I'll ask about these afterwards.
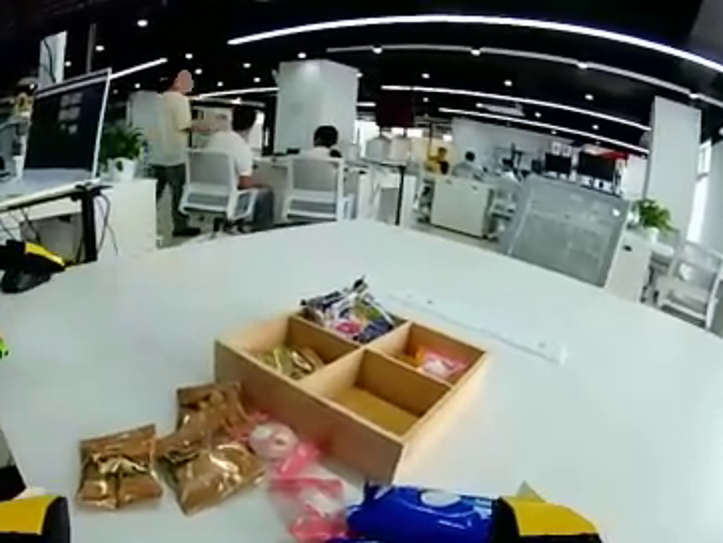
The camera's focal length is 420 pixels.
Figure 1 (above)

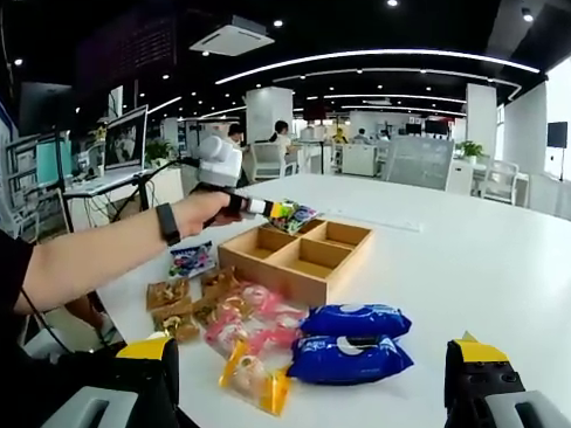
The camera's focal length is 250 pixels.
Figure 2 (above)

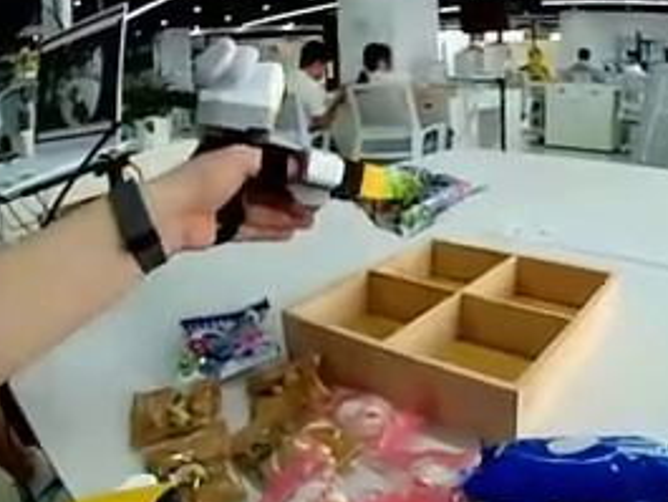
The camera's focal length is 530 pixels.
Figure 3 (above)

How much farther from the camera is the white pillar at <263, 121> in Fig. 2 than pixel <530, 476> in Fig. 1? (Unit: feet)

15.8 feet

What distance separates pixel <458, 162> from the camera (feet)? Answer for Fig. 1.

approximately 18.9 feet

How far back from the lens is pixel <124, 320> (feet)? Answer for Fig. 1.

approximately 1.6 feet

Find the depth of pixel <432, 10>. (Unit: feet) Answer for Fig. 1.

approximately 12.2 feet

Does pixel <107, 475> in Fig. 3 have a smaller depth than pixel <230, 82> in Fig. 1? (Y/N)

Y

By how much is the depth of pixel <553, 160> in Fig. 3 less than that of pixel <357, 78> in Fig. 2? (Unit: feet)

12.9 feet

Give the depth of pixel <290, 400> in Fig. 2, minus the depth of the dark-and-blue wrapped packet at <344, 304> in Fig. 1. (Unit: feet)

-0.9 feet

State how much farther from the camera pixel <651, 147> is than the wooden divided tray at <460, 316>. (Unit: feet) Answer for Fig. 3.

approximately 2.8 feet

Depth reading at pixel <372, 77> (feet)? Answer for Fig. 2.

approximately 16.2 feet

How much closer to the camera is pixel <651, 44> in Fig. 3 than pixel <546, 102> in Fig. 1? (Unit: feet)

3.8 feet

